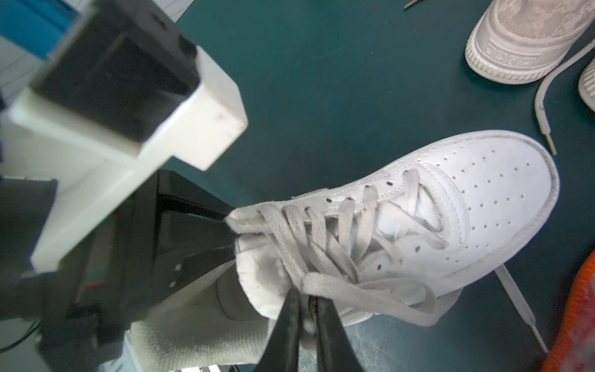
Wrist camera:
Operator question: how far should I jog the arm left/right and up/down to center on the shoelace located at [329, 276]? Answer in cm. Number only. Positive means right and down.
0.7, -1.6
End effector frame, image vertical: up or down toward the shoe located at [523, 36]?
up
Quick check: fingertips to the shoe located at [523, 36], along the approach axis, how far? Answer in cm. Number only.
15.2
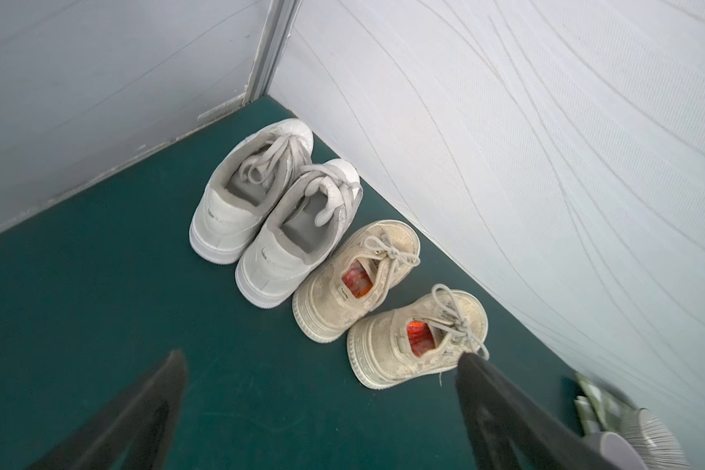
Quick check: fingertips to the shoe located at [439, 318], along the approach axis, how far? Answer in cm. Number only.
18.9
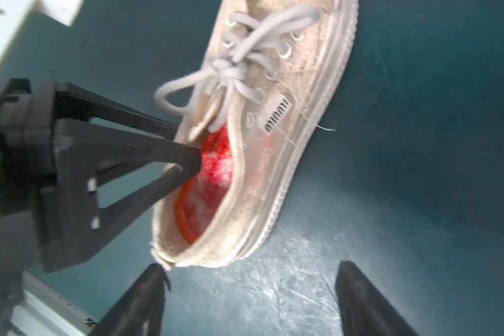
Quick check: fingertips to the shoe located at [266, 80], along the approach axis, how far? Answer in cm. Number only.
9.5
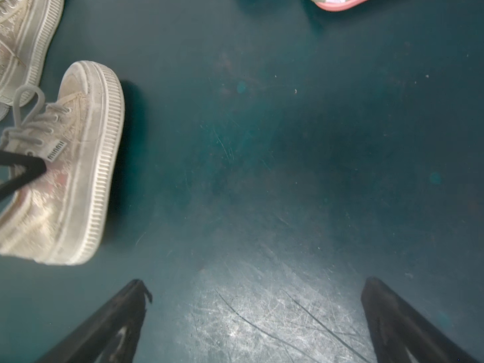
Quick check: fingertips to the shoe located at [48, 227], along the approach axis, how far? Answer in cm. Number only.
12.6
